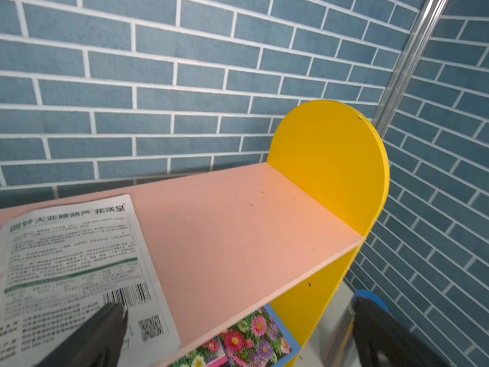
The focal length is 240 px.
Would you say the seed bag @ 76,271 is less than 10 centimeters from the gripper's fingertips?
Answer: Nope.
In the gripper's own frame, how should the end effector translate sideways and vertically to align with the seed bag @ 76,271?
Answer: Left 13.3 centimeters, down 7.4 centimeters.
